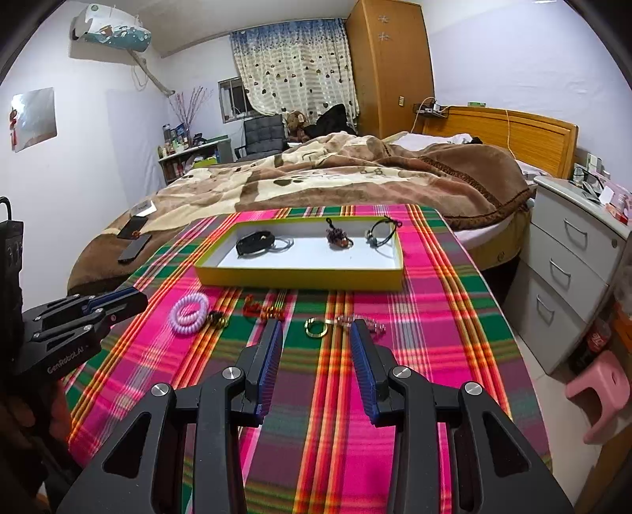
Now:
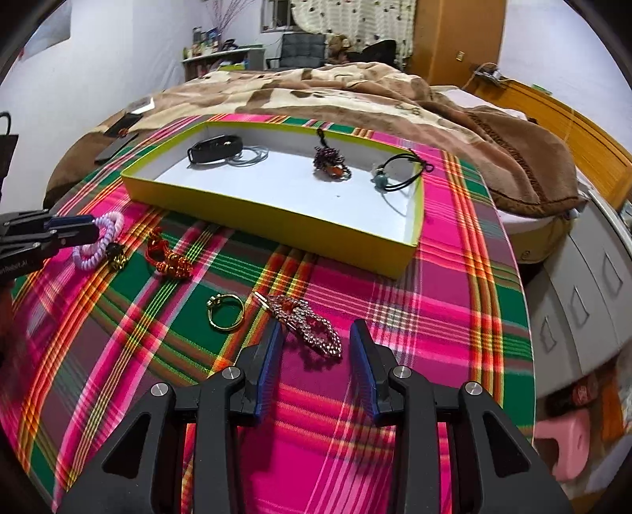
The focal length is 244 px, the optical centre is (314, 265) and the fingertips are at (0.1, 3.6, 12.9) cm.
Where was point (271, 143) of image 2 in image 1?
[291, 232]
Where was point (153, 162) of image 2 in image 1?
[212, 256]
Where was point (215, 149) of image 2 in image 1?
[253, 242]
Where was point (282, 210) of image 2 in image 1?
[320, 270]
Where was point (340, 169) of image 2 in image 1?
[345, 241]
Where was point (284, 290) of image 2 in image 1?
[342, 312]
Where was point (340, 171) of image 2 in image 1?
[346, 242]
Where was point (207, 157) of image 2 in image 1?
[250, 249]
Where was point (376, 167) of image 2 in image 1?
[367, 233]
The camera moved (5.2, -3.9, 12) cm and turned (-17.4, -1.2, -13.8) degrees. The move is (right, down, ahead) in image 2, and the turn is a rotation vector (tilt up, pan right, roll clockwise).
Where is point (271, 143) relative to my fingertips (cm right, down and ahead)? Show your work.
In image 1: (291, 232)
Lens distortion: too large to triangulate
Estimated depth ~ 26.5 cm
Right of the camera ~ -5.1 cm
Down from the camera ~ -14.7 cm
From the fingertips = (right, down, depth) - fingertips = (-5.1, -14.7, 26.5) - (0.1, 3.6, 12.9) = (-5.2, -18.3, 13.6) cm
Would the fingertips close on that exact spot? no
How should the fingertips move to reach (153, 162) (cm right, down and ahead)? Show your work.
In image 1: (212, 256)
Lens distortion: too large to triangulate
Estimated depth ~ 21.8 cm
Right of the camera ~ -18.6 cm
Down from the camera ~ -11.9 cm
From the fingertips = (right, down, depth) - fingertips = (-18.6, -11.9, 21.8) - (0.1, 3.6, 12.9) = (-18.7, -15.5, 8.9) cm
Would the fingertips close on that exact spot? no
